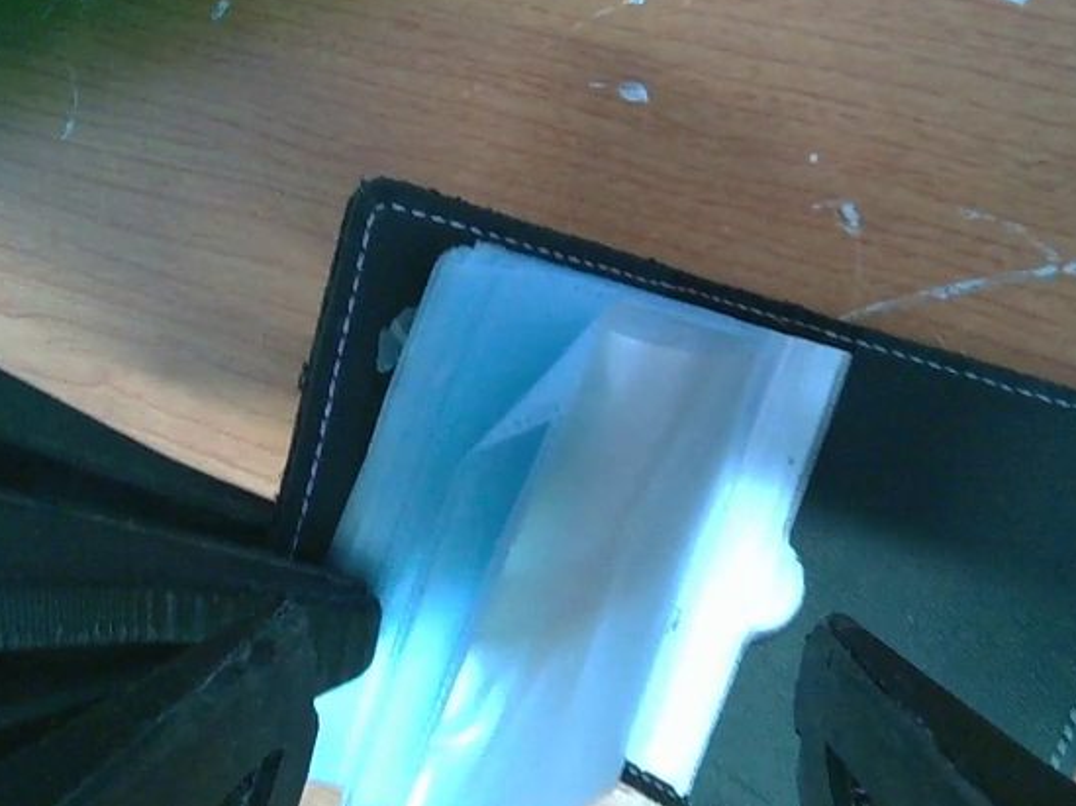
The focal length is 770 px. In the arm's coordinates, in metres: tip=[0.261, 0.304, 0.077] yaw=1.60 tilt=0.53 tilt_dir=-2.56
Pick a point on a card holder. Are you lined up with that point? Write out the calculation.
Card holder: pixel (986, 518)
Going straight down, the gripper lands at: (616, 575)
Offset right in the image ≈ 0.058 m
Offset up in the image ≈ 0.005 m
Image right, in the arm's axes = (cos(yaw), sin(yaw)) = (cos(1.60), sin(1.60)) = (-0.029, 1.000)
Image up, in the arm's axes = (-sin(yaw), cos(yaw)) = (-1.000, -0.029)
Move = offset right × image right + offset up × image up = 0.058 × (-0.029, 1.000) + 0.005 × (-1.000, -0.029) = (-0.007, 0.058) m
Goal = tip + move = (0.261, 0.304) + (-0.007, 0.058) = (0.254, 0.362) m
Length of the move = √((-0.007)² + 0.058²) = 0.058 m
Lined up (within 0.02 m)? 0.058 ≥ 0.02, so no
